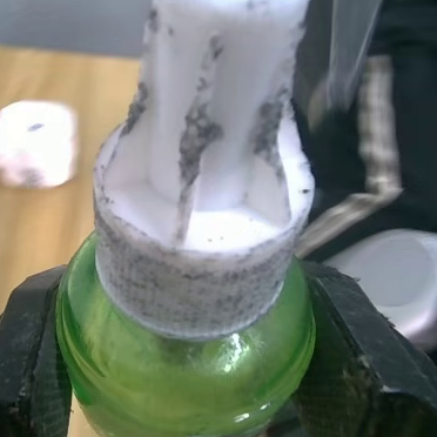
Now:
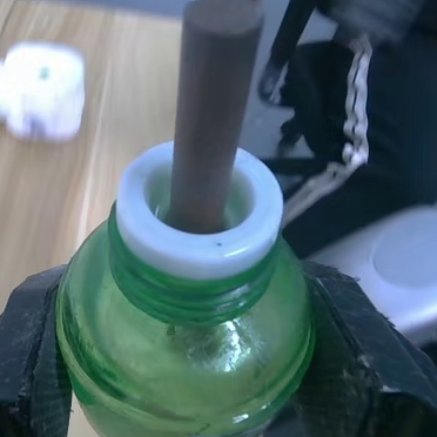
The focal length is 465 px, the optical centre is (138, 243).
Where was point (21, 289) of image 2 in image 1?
on the gripper
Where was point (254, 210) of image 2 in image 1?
moved
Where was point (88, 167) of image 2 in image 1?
[82, 211]
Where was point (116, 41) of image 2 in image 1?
[98, 86]
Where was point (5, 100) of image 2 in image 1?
out of view
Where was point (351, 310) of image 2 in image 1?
on the gripper
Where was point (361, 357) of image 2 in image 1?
on the gripper
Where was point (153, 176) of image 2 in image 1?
moved
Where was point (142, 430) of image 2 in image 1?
on the gripper
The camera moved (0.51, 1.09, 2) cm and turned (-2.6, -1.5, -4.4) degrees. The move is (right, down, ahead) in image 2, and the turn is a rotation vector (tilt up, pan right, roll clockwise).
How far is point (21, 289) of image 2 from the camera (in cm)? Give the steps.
Same point in image 1: it moves with the camera, so can't triangulate
Depth by eye ≈ 7.7 cm
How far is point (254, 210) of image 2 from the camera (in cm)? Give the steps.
Same point in image 1: it moved, so can't triangulate
Depth by eye ≈ 6.2 cm
